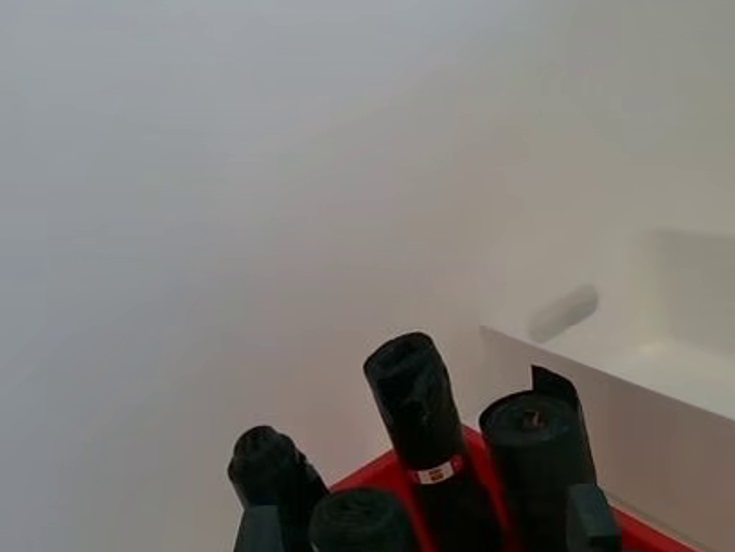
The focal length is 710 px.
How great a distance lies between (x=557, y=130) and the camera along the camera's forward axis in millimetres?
623

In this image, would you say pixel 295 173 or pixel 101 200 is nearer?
pixel 101 200

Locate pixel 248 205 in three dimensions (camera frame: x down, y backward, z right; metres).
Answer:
(-0.050, -0.508, -0.084)

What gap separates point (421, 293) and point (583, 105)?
0.751ft

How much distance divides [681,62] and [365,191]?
0.363 metres

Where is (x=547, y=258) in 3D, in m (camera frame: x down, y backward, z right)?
(-0.016, -0.642, 0.164)

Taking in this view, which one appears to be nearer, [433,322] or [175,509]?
[175,509]

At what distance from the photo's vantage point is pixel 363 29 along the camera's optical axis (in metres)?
0.524

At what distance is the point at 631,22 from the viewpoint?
64.0 cm

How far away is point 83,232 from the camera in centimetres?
46.1

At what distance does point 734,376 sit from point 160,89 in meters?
0.482

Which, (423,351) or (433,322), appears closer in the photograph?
(423,351)

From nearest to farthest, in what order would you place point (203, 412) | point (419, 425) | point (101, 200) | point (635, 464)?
1. point (419, 425)
2. point (635, 464)
3. point (101, 200)
4. point (203, 412)

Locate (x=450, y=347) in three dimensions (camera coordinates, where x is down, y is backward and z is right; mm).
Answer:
(62, -611, 72)

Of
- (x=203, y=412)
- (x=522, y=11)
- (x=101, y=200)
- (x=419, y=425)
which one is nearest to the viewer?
(x=419, y=425)

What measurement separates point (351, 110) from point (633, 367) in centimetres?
32.6

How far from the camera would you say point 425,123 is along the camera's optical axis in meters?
0.561

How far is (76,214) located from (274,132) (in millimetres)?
144

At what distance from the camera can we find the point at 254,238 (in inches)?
20.23

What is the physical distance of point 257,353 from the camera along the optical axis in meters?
0.531

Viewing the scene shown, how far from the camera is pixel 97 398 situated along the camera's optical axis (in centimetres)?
48.2

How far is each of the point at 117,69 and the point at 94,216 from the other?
0.311 ft

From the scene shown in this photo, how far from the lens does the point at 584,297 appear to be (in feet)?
1.972
